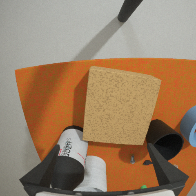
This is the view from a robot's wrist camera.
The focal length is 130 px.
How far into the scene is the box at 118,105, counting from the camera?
218 millimetres
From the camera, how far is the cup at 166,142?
266 millimetres
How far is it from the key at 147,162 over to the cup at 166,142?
102 millimetres
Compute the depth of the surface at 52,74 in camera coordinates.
259 millimetres
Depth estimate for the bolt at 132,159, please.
314 millimetres
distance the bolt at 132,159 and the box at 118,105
184 millimetres
